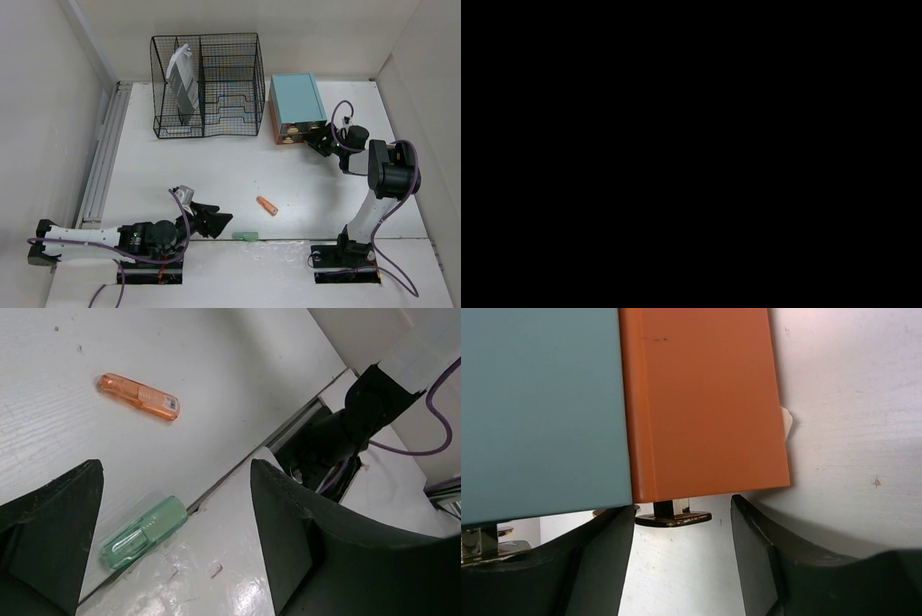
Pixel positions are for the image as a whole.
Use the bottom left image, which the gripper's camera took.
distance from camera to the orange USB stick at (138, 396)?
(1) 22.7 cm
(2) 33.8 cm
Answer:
2
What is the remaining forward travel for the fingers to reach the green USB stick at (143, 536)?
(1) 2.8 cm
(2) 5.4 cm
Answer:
1
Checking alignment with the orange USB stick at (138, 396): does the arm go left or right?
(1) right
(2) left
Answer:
2
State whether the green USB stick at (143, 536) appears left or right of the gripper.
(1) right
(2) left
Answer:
2
